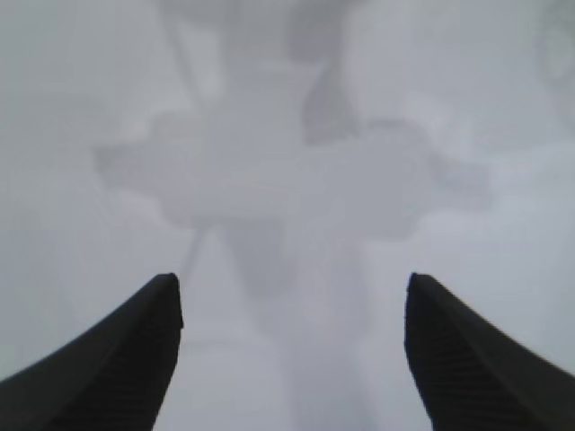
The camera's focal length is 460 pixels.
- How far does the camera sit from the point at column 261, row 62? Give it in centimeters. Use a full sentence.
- From where the picture was taken, the point at column 261, row 62 is about 19.1 centimeters away.
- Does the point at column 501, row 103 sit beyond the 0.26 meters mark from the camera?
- Nope.
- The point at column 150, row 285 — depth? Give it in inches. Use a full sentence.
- The depth of the point at column 150, row 285 is 4.4 inches.
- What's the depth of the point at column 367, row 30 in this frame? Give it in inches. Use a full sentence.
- The range from the camera to the point at column 367, row 30 is 7.1 inches.
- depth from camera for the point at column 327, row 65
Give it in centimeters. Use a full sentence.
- Measured from the camera, the point at column 327, row 65 is 18.9 centimeters away.
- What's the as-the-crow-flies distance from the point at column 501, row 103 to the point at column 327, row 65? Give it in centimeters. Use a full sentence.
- The straight-line distance between the point at column 501, row 103 and the point at column 327, row 65 is 7.2 centimeters.
